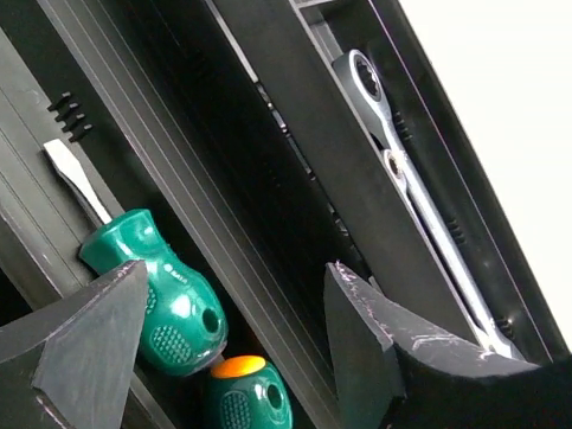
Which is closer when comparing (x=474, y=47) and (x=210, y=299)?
(x=210, y=299)

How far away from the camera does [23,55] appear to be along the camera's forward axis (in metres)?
0.164

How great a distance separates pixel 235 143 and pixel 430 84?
0.134m

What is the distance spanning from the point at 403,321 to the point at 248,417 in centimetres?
9.3

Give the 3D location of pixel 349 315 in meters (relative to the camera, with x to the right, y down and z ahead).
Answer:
(0.015, 0.024, 0.109)

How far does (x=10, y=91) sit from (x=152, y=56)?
0.074 m

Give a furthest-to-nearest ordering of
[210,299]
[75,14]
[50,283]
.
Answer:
[75,14]
[210,299]
[50,283]

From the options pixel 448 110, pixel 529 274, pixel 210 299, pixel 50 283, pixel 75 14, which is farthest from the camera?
pixel 529 274

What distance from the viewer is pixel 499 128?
53.3 cm

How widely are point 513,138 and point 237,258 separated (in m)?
0.427

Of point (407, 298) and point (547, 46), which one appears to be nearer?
point (407, 298)

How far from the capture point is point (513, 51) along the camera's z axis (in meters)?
0.491

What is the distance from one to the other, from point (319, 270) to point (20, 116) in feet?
0.548

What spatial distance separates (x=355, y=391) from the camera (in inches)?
4.06

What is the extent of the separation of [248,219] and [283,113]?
7.2cm

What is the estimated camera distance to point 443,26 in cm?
50.4

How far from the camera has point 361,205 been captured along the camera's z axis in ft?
0.600

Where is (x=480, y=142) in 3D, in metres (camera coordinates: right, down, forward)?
(0.220, -0.081, 0.547)

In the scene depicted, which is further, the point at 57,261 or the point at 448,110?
the point at 448,110

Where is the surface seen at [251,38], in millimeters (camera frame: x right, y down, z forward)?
(-13, -64, 169)

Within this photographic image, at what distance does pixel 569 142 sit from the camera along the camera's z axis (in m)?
0.513

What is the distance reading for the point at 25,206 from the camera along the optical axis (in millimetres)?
150

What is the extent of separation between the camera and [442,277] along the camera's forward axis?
0.183 meters
